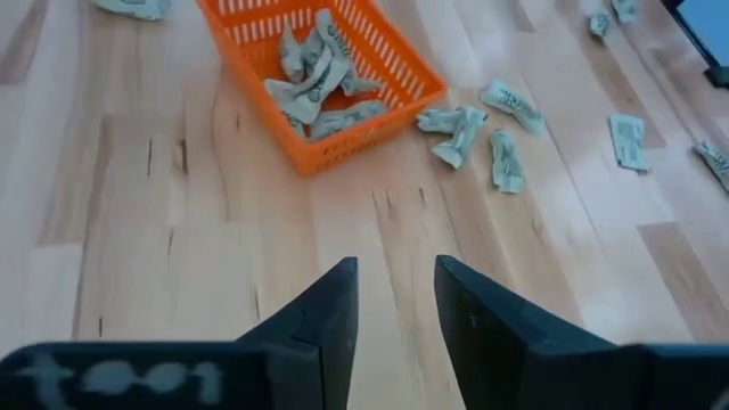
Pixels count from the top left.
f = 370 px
What movement along the gripper's own three axes takes its tips to the orange bin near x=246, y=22 in mm? Return JSON. Count left and up and forward as positive. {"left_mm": 102, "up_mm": 94, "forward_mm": 211}
